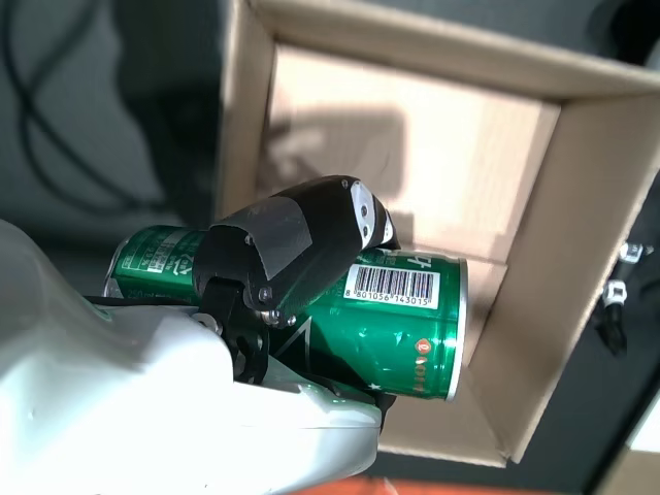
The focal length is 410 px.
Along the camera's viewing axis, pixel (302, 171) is 25.7 centimeters out.
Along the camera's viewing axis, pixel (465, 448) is 25.1 centimeters out.
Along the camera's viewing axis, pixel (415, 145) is 25.3 centimeters out.
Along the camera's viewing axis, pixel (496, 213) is 27.0 centimeters out.
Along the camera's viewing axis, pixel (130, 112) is 25.4 centimeters out.
